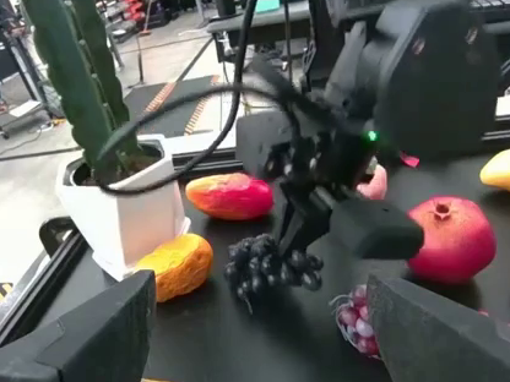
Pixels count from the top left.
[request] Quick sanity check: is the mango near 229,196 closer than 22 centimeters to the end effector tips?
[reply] no
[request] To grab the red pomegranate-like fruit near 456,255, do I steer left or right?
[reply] right
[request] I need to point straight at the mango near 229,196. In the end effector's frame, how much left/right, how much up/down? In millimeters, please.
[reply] left: 8 millimeters and down: 93 millimeters
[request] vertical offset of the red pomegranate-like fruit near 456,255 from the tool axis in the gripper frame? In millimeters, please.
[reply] down: 91 millimeters
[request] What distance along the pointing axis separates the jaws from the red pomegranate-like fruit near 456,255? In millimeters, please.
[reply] 214 millimeters
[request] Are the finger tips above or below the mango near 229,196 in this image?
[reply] below
